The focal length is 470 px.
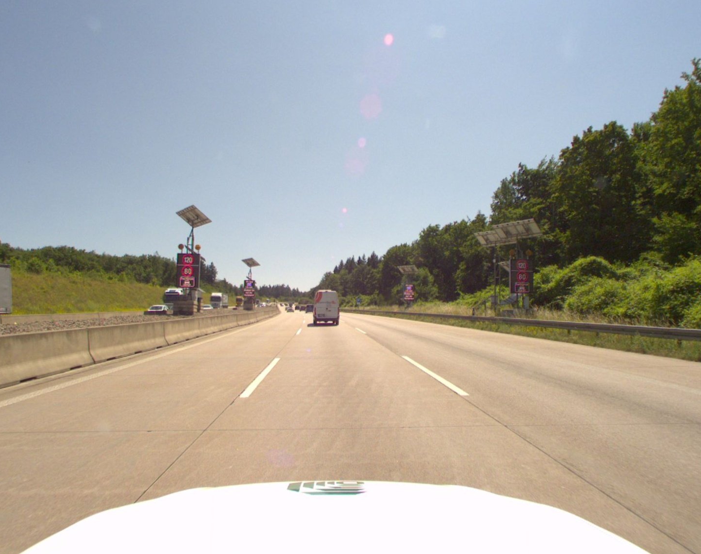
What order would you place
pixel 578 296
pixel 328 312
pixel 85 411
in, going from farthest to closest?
1. pixel 328 312
2. pixel 578 296
3. pixel 85 411

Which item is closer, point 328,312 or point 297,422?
point 297,422

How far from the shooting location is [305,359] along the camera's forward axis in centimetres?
1355

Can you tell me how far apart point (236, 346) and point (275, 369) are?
24.4 ft

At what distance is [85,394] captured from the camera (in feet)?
26.7

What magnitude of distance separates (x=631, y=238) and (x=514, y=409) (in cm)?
5344

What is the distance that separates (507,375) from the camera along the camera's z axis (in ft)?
33.2

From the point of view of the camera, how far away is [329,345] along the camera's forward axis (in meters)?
18.5

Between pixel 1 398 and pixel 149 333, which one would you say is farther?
pixel 149 333

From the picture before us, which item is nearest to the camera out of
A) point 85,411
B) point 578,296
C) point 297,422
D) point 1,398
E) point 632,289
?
point 297,422

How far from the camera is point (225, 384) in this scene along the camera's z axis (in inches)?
359

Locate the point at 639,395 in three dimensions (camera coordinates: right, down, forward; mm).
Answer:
(4575, 1885, 7799)

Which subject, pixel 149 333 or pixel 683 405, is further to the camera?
pixel 149 333

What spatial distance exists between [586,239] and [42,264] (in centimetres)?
6901

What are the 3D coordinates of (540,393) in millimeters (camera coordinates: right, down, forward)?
(3110, 1926, 7976)

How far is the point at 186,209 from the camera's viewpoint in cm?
2863

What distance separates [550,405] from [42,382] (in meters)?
9.96

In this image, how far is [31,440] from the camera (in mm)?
5273

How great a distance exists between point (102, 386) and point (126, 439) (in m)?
4.40

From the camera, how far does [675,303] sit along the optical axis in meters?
19.3

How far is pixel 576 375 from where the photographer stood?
32.6 feet

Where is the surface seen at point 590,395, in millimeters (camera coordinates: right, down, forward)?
(3801, 1894, 7788)

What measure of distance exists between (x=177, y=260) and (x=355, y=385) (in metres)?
21.9
